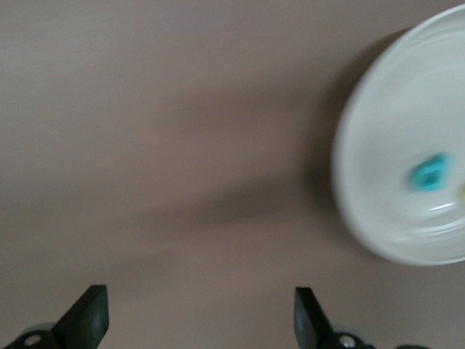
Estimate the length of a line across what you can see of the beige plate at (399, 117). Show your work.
Real size ≈ 18.2 cm
Edge pixels: (411, 29), (411, 264)
Apparent size = 264 - 29 = 235 px
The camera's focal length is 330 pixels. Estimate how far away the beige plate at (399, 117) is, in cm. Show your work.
Depth = focal length · real size / apparent size = 330 · 18.2 / 235 = 25.6 cm
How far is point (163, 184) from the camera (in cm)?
25.4
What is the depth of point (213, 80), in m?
0.233
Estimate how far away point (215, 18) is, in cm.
22.1
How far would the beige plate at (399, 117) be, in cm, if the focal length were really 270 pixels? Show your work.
Depth = focal length · real size / apparent size = 270 · 18.2 / 235 = 20.9 cm
